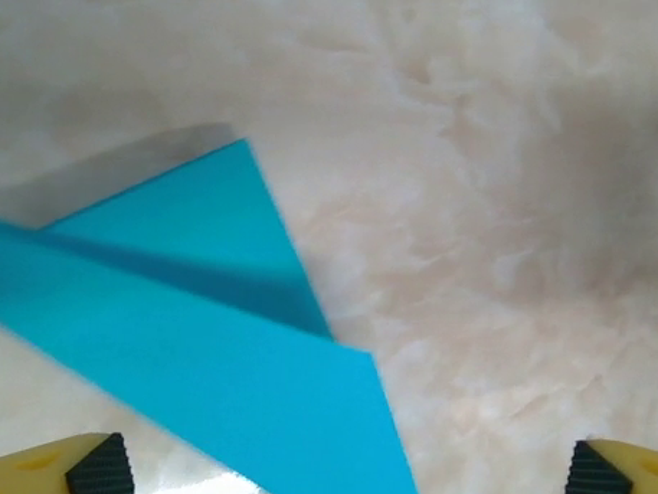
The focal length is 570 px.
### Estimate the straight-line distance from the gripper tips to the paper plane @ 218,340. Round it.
About 0.07 metres

